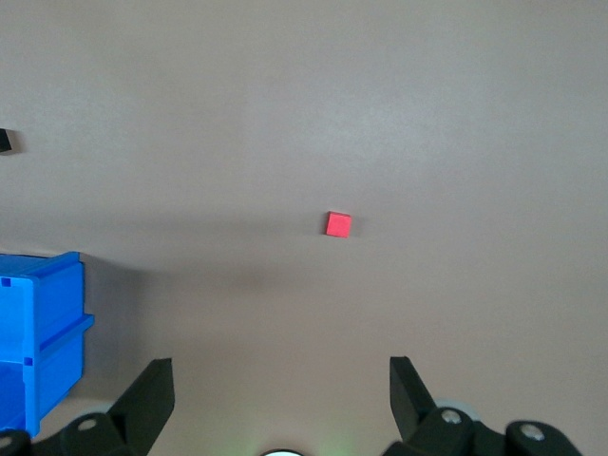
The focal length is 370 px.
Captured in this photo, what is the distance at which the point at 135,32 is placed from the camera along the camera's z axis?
0.590 meters

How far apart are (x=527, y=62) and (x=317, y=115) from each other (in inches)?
13.70

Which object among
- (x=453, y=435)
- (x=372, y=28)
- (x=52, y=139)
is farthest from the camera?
(x=52, y=139)

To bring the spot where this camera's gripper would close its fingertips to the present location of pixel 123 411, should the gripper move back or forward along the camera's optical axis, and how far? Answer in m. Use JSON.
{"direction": "back", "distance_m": 0.051}

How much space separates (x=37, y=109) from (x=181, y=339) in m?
0.466

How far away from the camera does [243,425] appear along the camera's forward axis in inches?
27.62

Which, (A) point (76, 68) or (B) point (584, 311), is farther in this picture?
(B) point (584, 311)

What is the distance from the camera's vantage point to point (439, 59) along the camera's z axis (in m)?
0.588

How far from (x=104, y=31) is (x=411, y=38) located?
497 mm

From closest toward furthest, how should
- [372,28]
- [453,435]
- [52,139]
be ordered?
[453,435] → [372,28] → [52,139]

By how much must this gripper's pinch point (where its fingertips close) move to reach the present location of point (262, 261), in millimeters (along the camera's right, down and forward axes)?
(-66, -3, 485)

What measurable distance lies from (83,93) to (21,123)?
0.394ft

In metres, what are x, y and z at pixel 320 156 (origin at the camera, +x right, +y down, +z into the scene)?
(0.024, -0.123, 0.617)

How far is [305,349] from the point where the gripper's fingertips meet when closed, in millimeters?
534

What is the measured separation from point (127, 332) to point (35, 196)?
0.948ft

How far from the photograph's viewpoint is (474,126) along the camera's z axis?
1.983 ft

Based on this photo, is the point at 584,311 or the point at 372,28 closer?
the point at 372,28

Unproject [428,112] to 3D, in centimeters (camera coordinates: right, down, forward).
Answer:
(20.1, -19.2, 60.2)

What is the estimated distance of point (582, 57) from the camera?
1.914ft

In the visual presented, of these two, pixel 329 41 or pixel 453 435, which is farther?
pixel 329 41

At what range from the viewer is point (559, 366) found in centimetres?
67.0

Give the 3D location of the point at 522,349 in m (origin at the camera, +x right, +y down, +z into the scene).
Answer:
(0.396, 0.219, 0.666)

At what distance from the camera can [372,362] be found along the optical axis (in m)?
0.675

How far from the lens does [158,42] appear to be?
23.30 inches

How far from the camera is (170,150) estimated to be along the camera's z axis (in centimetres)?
62.0

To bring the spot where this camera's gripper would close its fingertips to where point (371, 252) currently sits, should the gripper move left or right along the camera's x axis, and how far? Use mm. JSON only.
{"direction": "right", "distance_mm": 125}

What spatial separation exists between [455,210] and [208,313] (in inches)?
18.60
